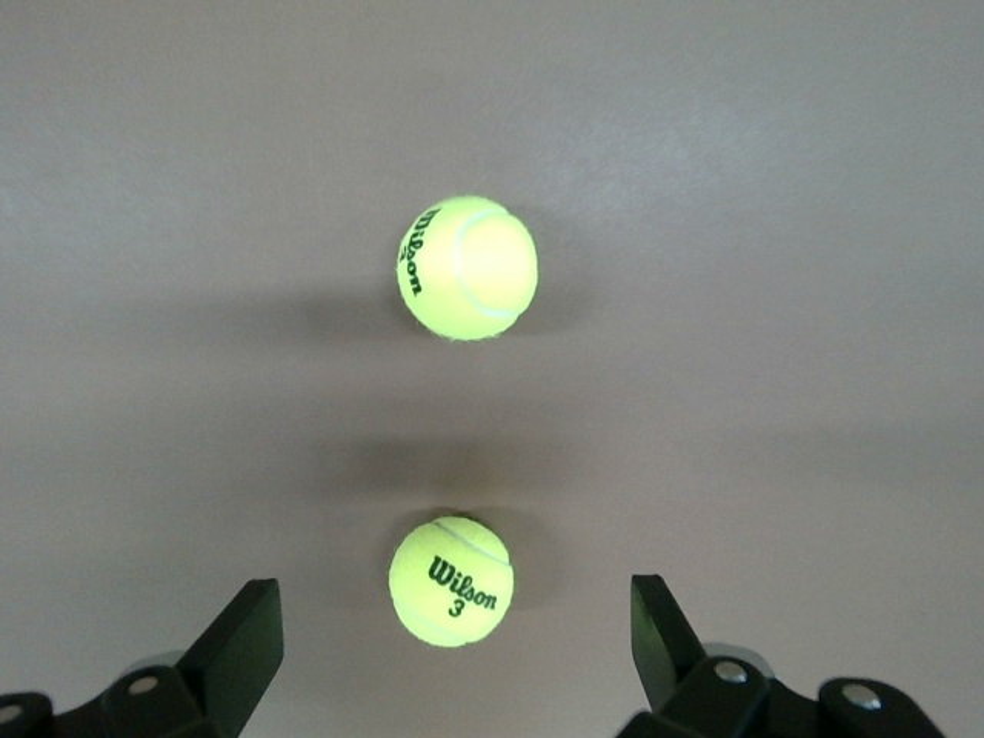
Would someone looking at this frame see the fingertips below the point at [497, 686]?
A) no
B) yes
A) no
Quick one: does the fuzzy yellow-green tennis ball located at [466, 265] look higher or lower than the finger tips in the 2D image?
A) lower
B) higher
B) higher
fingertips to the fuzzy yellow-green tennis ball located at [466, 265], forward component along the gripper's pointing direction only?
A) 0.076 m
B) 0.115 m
B) 0.115 m
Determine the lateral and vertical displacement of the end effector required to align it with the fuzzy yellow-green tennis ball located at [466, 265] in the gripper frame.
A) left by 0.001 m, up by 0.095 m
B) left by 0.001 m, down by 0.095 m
A) left by 0.001 m, up by 0.095 m
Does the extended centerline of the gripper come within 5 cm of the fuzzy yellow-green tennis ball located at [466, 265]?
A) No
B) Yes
A) No
